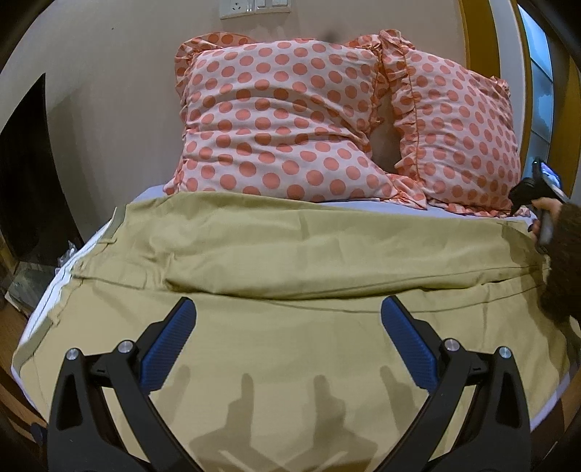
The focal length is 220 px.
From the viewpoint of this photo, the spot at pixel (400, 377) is 13.6cm away.
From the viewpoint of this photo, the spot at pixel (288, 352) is 16.6cm away.
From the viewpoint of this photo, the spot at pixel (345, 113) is 40.0cm away.
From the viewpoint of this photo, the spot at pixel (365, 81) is 37.3cm away.
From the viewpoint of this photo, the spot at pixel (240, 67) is 34.9cm away.
